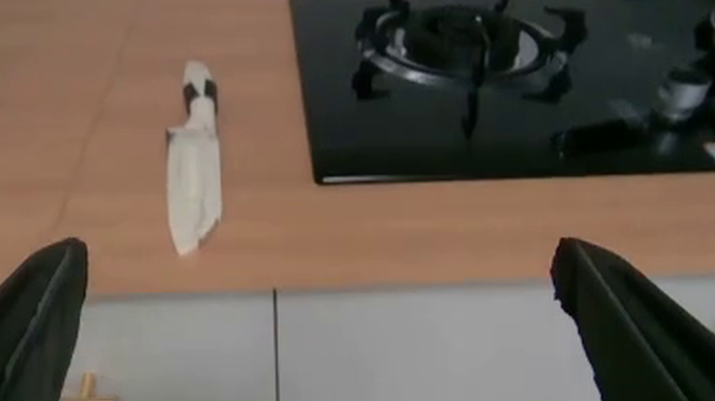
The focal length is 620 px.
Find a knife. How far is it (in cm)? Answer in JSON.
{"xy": [191, 156], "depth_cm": 49.3}
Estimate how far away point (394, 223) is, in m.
0.455
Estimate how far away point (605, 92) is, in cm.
57.7
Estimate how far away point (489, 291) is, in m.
0.459
